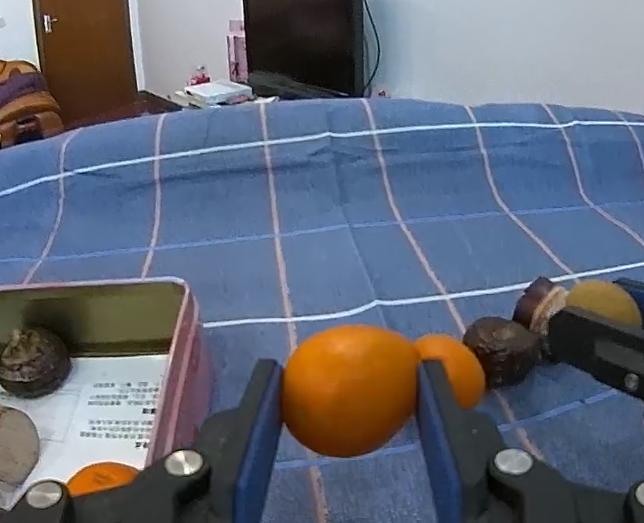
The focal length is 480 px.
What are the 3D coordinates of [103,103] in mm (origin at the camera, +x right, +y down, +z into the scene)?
(-1987, -1407, 3797)

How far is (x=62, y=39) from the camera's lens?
329.3 cm

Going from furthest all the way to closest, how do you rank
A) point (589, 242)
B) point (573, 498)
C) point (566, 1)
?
1. point (566, 1)
2. point (589, 242)
3. point (573, 498)

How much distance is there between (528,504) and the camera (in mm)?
65

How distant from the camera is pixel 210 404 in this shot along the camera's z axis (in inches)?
7.94

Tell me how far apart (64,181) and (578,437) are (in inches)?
15.84

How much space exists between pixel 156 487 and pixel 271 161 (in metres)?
0.313

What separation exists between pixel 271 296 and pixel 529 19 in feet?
3.984

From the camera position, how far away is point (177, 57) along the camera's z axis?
10.317 ft

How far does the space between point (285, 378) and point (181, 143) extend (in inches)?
11.78

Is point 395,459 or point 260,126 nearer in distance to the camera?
point 395,459

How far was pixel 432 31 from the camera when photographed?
1.369 m

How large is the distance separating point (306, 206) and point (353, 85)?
135.3 cm

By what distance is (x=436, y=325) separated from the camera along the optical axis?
24.2 centimetres

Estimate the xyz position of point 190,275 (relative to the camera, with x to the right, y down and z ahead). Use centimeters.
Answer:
(-8.2, 0.9, 28.9)

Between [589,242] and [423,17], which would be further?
[423,17]

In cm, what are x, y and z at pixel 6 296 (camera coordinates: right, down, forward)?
(-16.2, 1.9, 20.5)

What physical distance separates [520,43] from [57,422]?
53.18 inches

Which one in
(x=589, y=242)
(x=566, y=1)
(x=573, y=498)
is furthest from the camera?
(x=566, y=1)

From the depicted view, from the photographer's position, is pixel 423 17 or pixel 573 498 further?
pixel 423 17

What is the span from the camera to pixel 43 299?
0.678 ft

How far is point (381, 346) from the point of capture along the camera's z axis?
0.113 meters

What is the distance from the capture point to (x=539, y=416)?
187 millimetres
